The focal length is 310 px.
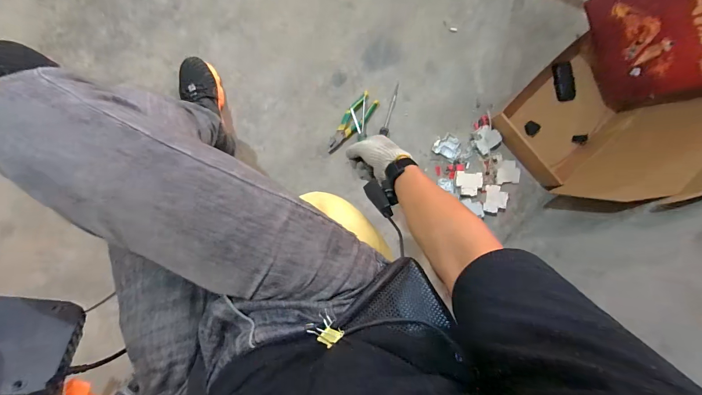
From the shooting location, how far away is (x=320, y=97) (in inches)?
34.04

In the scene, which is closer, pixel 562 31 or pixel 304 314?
pixel 304 314

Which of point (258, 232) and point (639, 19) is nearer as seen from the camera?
point (258, 232)

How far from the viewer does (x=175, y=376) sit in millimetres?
336

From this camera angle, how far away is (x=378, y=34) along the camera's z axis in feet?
2.885

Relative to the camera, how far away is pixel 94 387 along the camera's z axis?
0.748 m

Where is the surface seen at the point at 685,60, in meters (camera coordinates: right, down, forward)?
(0.791, -0.323, 0.737)

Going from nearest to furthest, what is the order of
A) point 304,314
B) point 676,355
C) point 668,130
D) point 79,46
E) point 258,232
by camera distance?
point 258,232 < point 304,314 < point 676,355 < point 668,130 < point 79,46

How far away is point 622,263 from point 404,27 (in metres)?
0.767

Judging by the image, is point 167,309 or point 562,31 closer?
point 167,309

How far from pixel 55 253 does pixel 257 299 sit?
906mm

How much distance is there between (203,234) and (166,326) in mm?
132

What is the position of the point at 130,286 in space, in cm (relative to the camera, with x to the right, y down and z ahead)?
(-24.4, 9.8, 34.5)

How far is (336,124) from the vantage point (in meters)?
0.876

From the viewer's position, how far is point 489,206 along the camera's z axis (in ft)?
2.961

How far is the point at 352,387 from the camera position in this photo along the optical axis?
26.7 cm

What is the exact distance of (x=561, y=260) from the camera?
723 millimetres

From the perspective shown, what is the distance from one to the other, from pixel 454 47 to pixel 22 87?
0.947 metres

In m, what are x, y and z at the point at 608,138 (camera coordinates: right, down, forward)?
(0.711, -0.164, 0.862)

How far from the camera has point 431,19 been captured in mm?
904

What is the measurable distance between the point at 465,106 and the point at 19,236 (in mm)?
1283

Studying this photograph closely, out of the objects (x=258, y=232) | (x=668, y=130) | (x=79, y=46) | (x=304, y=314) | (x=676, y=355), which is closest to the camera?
(x=258, y=232)

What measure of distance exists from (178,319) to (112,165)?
0.183 m
